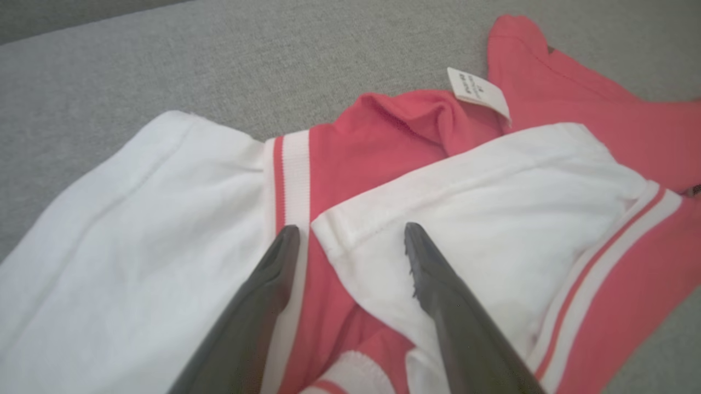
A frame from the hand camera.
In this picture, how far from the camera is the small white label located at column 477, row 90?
approximately 12.4 centimetres
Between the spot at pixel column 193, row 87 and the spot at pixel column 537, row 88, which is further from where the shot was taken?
the spot at pixel column 537, row 88
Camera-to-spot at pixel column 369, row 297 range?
approximately 9.0 centimetres
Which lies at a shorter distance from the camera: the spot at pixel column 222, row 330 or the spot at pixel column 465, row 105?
the spot at pixel column 222, row 330
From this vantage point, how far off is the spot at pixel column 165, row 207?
approximately 9.4 centimetres
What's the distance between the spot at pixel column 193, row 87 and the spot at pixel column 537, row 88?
approximately 17.3 centimetres
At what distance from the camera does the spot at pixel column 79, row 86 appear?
approximately 11.1 centimetres
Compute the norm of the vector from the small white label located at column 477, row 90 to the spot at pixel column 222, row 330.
approximately 13.8 centimetres
